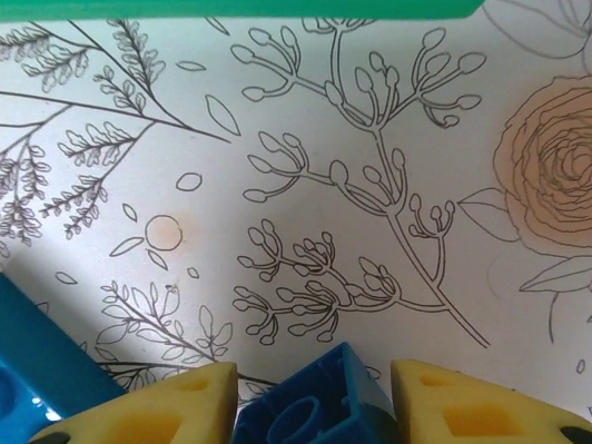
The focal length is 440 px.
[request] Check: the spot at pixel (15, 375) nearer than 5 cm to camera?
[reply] no
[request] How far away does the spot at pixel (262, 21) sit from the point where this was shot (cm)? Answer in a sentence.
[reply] The spot at pixel (262, 21) appears at a camera distance of 9.6 cm.
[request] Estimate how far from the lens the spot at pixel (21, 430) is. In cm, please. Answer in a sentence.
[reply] In this image, the depth of the spot at pixel (21, 430) is roughly 9.1 cm.
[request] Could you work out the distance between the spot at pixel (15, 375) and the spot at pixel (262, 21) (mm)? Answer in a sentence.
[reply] As the crow flies, the spot at pixel (15, 375) to the spot at pixel (262, 21) is 92 mm.
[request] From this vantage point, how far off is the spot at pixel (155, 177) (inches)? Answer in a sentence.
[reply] In camera coordinates, the spot at pixel (155, 177) has a depth of 4.0 in.
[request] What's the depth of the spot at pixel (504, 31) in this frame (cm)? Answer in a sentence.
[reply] The camera is separated from the spot at pixel (504, 31) by 9.2 cm.
